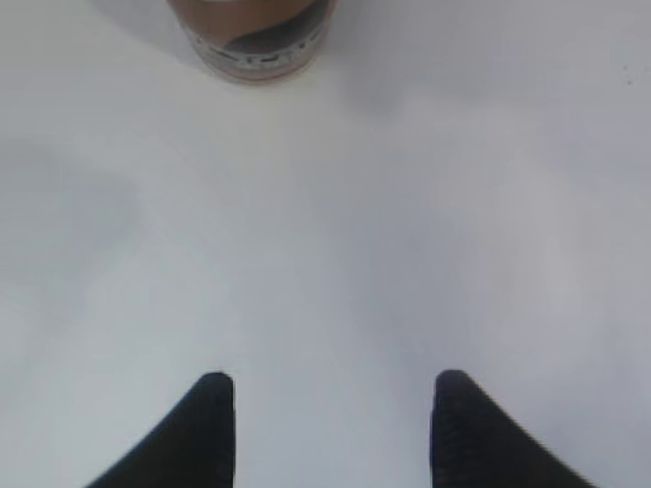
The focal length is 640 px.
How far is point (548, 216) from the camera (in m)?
0.288
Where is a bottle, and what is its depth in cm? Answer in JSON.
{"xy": [253, 17], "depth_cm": 18.6}
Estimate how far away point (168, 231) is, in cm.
27.9
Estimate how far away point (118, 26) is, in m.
0.272
